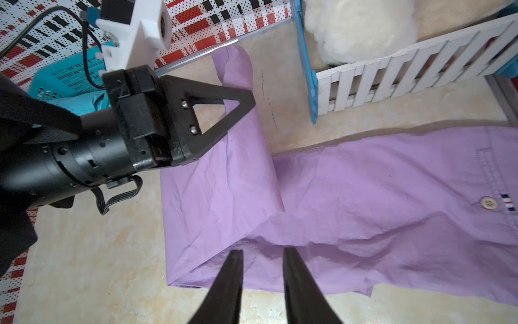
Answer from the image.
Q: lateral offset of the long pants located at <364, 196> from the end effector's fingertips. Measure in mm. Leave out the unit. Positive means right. 171
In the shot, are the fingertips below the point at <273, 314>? no
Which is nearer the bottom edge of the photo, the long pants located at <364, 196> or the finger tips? the finger tips
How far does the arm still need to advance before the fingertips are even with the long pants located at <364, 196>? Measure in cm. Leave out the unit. 18.1
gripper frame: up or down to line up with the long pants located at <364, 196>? down
